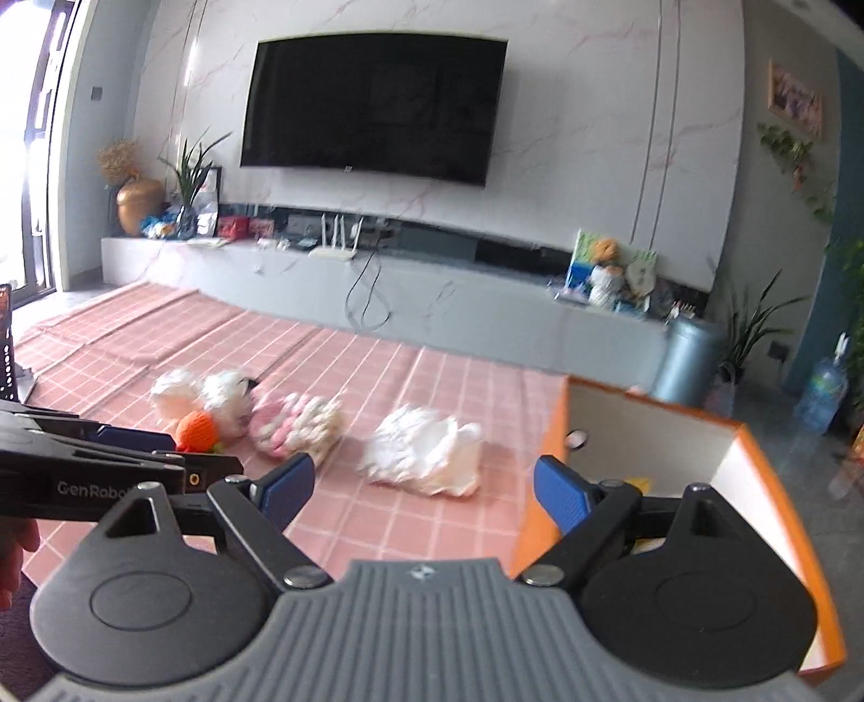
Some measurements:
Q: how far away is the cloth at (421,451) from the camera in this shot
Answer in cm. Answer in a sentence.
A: In this image, the depth of the cloth at (421,451) is roughly 38 centimetres.
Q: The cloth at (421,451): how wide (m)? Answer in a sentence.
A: The physical width of the cloth at (421,451) comes out to 0.11 metres.
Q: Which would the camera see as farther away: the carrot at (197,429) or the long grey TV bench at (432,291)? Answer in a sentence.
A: As for the carrot at (197,429) and the long grey TV bench at (432,291), the farther away is the long grey TV bench.
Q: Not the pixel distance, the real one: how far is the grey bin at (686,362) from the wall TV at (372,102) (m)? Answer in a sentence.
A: Measured point to point, the grey bin at (686,362) and the wall TV at (372,102) are 1.67 metres apart.
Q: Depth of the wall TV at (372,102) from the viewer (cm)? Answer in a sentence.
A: The depth of the wall TV at (372,102) is 149 centimetres.
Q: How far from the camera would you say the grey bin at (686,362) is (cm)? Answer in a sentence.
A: The estimated depth of the grey bin at (686,362) from the camera is 131 centimetres.
